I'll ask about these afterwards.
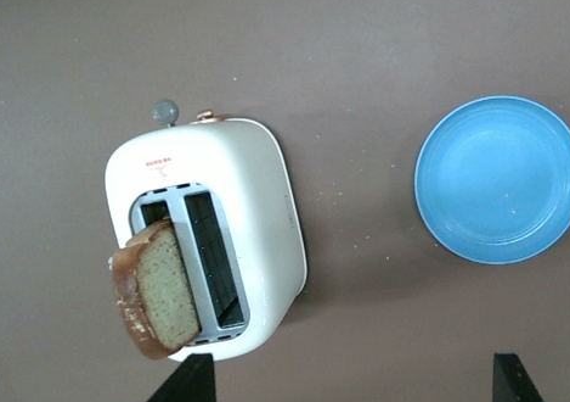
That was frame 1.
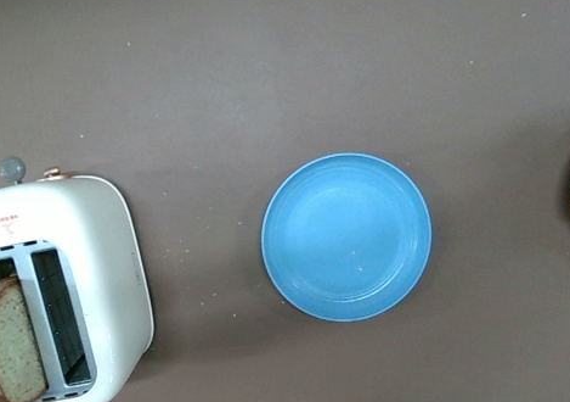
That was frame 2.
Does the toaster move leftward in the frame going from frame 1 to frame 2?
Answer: Yes.
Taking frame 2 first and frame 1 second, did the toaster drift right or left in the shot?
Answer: Right.
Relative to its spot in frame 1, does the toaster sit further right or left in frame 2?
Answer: Left.
